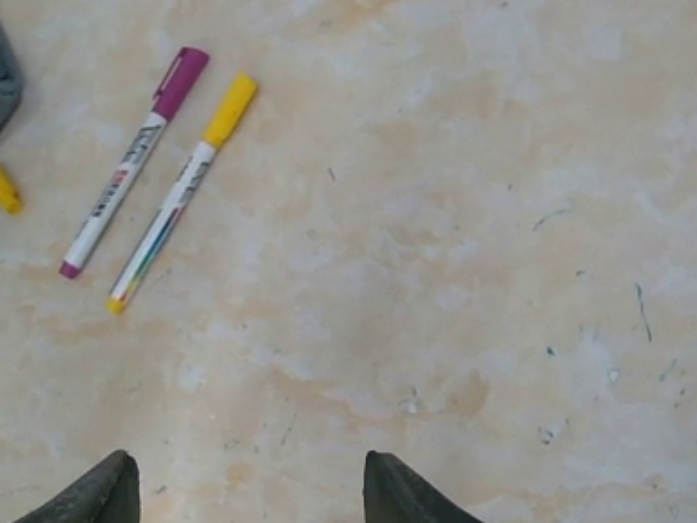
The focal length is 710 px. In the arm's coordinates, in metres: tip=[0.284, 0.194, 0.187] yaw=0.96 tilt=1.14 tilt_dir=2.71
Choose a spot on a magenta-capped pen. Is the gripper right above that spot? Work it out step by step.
Magenta-capped pen: pixel (189, 64)
Going straight down, the gripper lands at: (400, 496)
Offset right in the image ≈ -0.099 m
Offset up in the image ≈ 0.225 m
Image right, in the arm's axes = (cos(yaw), sin(yaw)) = (cos(0.96), sin(0.96)) = (0.574, 0.819)
Image up, in the arm's axes = (-sin(yaw), cos(yaw)) = (-0.819, 0.574)
Move = offset right · image right + offset up · image up = -0.099 · (0.574, 0.819) + 0.225 · (-0.819, 0.574) = (-0.241, 0.048) m
Target = tip + move = (0.284, 0.194) + (-0.241, 0.048) = (0.043, 0.242) m
Length of the move = √((-0.241)² + 0.048²) = 0.246 m
Lined up (within 0.02 m)? 0.246 ≥ 0.02, so no
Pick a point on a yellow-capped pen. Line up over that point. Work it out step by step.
Yellow-capped pen: pixel (241, 91)
Going straight down, the gripper lands at: (400, 496)
Offset right in the image ≈ -0.070 m
Offset up in the image ≈ 0.203 m
Image right, in the arm's axes = (cos(yaw), sin(yaw)) = (cos(0.96), sin(0.96)) = (0.574, 0.819)
Image up, in the arm's axes = (-sin(yaw), cos(yaw)) = (-0.819, 0.574)
Move = offset right · image right + offset up · image up = -0.070 · (0.574, 0.819) + 0.203 · (-0.819, 0.574) = (-0.206, 0.059) m
Target = tip + move = (0.284, 0.194) + (-0.206, 0.059) = (0.078, 0.253) m
Length of the move = √((-0.206)² + 0.059²) = 0.214 m
Lined up before the move (within 0.02 m)? 0.214 ≥ 0.02, so no
